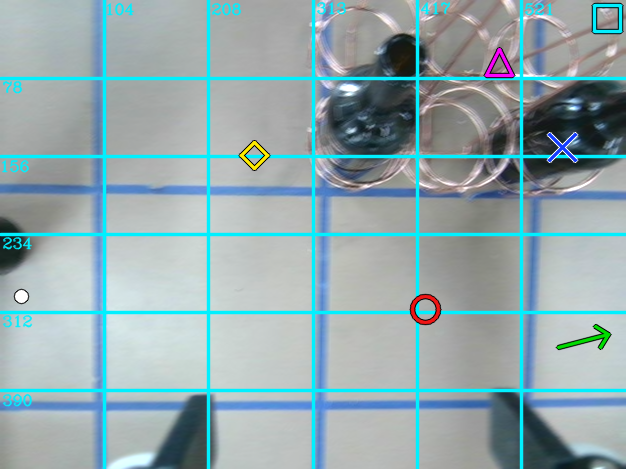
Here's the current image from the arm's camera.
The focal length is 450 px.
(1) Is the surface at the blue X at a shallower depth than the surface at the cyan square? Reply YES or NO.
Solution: YES.
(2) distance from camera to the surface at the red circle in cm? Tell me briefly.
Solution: It's about 51.0cm away.
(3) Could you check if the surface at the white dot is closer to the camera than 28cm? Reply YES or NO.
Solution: NO.
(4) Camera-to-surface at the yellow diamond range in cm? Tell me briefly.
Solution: 49.4cm from the camera.
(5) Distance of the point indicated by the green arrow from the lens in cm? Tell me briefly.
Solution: Maybe 52.0cm.
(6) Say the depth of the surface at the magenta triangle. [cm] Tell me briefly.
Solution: The surface at the magenta triangle sits about 50.1cm away.
